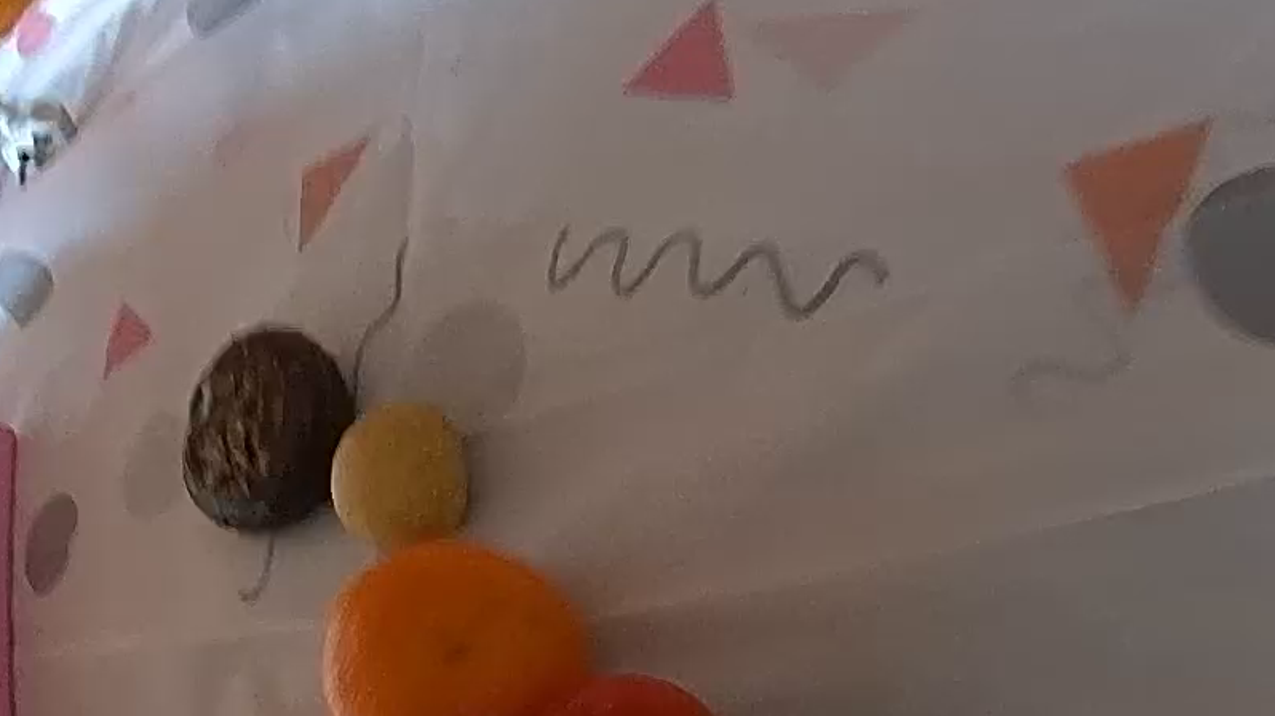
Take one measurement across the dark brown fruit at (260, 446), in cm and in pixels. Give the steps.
Actual size ≈ 4.2 cm
Edges: (233, 529), (298, 333)
Size in pixels = sqrt((298 - 233)^2 + (529 - 333)^2) = 206 px
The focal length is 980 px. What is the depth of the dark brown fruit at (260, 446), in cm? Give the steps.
Distance from the camera = focal length * actual size / size in pixels = 980 * 4.2 / 206 = 20.0 cm
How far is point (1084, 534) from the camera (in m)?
0.121
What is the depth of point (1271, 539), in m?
0.107
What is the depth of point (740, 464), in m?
0.152
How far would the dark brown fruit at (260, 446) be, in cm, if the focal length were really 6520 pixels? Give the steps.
Distance from the camera = focal length * actual size / size in pixels = 6520 * 4.2 / 206 = 132.9 cm
